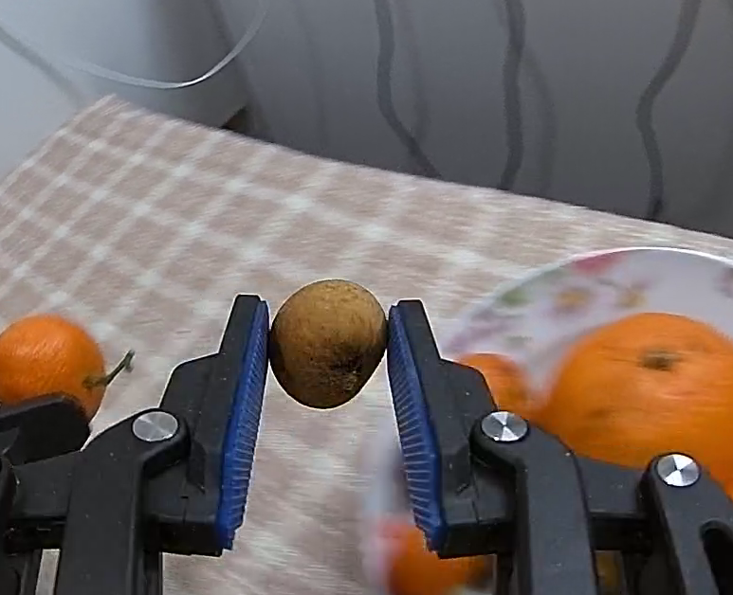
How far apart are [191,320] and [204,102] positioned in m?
0.369

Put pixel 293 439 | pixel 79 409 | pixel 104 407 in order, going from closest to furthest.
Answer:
pixel 79 409 < pixel 293 439 < pixel 104 407

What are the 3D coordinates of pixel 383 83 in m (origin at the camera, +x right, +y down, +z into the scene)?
(0.017, -0.192, 0.503)

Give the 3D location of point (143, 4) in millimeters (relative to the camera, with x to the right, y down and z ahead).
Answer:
(-205, -263, 458)

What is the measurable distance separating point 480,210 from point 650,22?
0.661ft

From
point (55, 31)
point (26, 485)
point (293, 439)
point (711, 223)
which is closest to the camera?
point (26, 485)

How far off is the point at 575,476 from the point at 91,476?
0.210 ft

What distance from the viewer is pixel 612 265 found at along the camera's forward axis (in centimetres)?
20.8

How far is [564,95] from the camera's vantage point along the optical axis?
418 millimetres

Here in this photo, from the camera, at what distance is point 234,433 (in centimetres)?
8.3

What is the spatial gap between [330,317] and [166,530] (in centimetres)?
5.6

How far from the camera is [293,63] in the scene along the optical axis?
53.6 cm

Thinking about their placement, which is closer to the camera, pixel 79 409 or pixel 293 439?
pixel 79 409

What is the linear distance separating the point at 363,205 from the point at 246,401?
8.68 inches

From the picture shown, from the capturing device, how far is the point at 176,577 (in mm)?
198

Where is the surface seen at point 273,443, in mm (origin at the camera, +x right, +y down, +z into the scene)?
(-36, 60, 229)

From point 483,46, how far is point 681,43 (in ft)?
0.518

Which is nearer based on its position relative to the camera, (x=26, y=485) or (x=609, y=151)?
(x=26, y=485)

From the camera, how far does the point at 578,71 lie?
395 millimetres

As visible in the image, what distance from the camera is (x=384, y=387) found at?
0.776 ft

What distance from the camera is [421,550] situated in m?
0.152

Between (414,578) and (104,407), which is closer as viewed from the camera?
(414,578)

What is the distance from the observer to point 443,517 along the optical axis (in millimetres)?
74
